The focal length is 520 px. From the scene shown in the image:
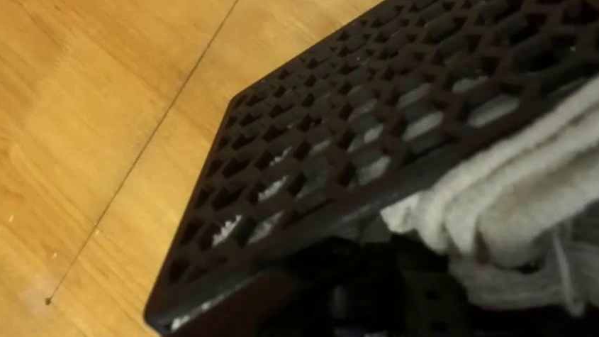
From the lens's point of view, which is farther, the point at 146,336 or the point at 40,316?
the point at 40,316

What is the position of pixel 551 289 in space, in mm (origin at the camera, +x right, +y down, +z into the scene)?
(47, 23, 96)

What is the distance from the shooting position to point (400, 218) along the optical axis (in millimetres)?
118

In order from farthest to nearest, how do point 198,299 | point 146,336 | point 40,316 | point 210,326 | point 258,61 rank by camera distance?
point 40,316, point 146,336, point 258,61, point 198,299, point 210,326

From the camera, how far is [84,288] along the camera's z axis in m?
0.34

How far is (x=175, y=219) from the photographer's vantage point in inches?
12.25

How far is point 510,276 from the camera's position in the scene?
0.336 ft

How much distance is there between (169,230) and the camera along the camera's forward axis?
31.4 cm

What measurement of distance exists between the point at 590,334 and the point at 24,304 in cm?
36.2

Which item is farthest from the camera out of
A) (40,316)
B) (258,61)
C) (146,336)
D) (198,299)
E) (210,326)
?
(40,316)

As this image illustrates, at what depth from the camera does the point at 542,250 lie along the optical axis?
99 millimetres

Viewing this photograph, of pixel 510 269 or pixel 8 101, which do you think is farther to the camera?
pixel 8 101

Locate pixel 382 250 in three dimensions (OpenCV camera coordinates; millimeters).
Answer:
(20, 19, 123)

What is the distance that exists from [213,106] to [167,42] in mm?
47

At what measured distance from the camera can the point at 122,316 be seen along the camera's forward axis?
0.33 meters

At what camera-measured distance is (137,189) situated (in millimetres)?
318

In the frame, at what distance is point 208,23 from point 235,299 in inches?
8.51

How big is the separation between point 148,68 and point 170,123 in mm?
34

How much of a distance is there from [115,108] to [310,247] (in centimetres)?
23.3

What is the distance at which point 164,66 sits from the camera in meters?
0.30

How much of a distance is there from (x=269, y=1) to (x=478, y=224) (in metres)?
0.21

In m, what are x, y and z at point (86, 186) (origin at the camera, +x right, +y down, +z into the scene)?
(-0.131, 0.011, 0.330)

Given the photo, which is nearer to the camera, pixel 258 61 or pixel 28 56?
pixel 258 61
